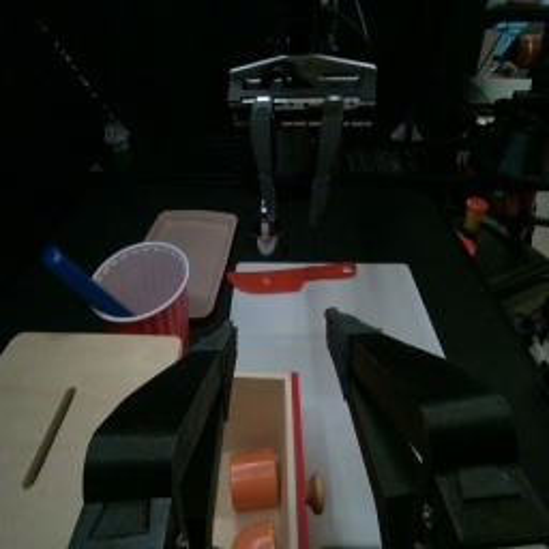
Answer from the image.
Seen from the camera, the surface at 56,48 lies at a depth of 63.6 cm.
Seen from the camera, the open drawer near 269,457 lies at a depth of 27.6 cm.
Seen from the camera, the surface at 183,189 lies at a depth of 69.9 cm.
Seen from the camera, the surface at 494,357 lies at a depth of 41.2 cm.
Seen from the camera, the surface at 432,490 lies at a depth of 7.1 cm.
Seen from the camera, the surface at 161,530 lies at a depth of 6.6 cm.
